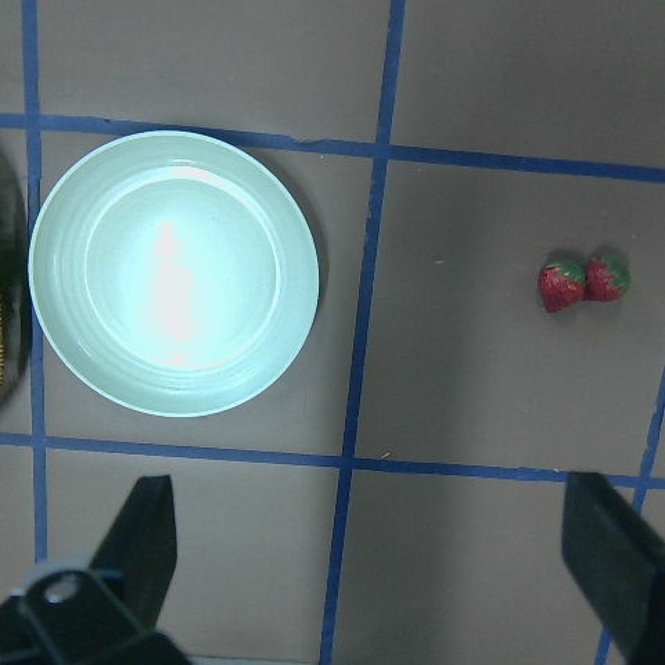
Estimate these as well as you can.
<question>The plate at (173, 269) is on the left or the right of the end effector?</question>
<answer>Left</answer>
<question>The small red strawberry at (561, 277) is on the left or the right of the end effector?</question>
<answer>Right</answer>
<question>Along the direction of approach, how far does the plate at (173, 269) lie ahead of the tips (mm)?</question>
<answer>About 307mm</answer>
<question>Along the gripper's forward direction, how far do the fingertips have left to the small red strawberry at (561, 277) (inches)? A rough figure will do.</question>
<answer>About 12in</answer>
